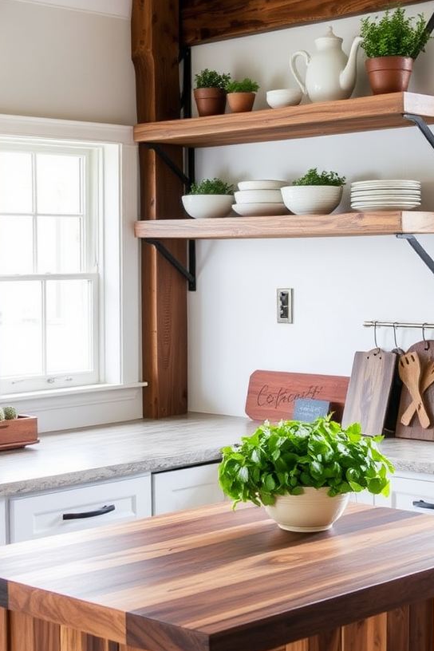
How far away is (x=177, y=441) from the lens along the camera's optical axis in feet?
12.9

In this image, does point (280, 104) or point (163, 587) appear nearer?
point (163, 587)

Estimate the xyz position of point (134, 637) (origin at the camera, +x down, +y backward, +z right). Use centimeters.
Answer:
(48, -171, -13)

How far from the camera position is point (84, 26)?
4247 mm

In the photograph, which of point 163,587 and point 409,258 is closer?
point 163,587

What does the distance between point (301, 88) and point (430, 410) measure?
120 centimetres

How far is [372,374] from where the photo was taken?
12.8 ft

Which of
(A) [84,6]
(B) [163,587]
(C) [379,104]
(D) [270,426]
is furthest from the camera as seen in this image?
(A) [84,6]

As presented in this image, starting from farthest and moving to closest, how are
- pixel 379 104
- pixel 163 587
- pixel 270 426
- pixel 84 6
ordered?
pixel 84 6
pixel 379 104
pixel 270 426
pixel 163 587

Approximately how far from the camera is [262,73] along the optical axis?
169 inches

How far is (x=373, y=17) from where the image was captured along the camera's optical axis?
3947 mm

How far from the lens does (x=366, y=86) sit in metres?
3.97

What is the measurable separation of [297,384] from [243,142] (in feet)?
3.12

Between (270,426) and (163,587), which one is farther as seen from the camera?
(270,426)

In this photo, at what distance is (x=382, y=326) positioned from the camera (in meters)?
4.01

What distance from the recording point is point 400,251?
12.9 ft

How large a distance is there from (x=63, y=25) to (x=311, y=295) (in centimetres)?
135

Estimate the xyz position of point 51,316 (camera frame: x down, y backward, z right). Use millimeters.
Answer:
(-35, -4272, -630)

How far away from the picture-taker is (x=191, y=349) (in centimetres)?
463

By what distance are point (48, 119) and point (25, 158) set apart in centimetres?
18

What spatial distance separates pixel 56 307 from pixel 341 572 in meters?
2.51

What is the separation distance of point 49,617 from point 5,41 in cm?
263

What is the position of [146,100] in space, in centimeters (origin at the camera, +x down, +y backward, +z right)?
(-87, -441, -28)
